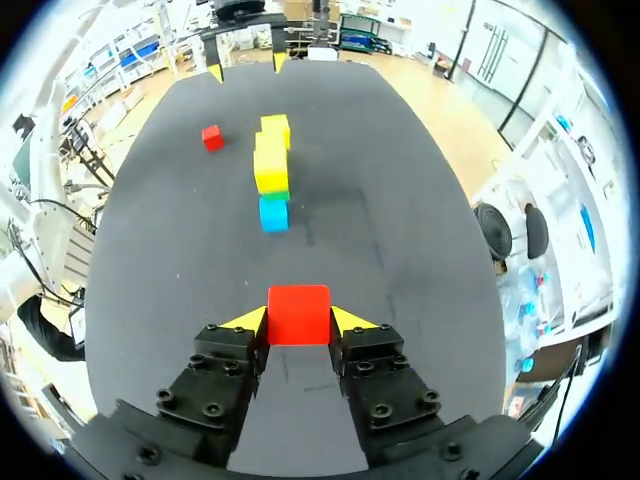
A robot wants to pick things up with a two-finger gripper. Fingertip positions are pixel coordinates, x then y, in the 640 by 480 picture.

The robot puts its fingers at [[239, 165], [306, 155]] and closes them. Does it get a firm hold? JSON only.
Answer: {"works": true}

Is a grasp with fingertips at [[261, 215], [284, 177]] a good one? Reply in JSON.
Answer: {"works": false, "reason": "finger_hits_object"}

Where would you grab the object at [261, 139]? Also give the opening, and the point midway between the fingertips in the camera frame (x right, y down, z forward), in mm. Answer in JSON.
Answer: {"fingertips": [[250, 166], [296, 164]], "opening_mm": 53, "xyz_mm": [-38, -75, 225]}

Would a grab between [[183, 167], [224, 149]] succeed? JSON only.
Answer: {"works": false, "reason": "misses"}

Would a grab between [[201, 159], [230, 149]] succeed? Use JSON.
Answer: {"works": false, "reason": "misses"}

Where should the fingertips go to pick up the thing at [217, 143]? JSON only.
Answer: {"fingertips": [[200, 146], [228, 137]]}

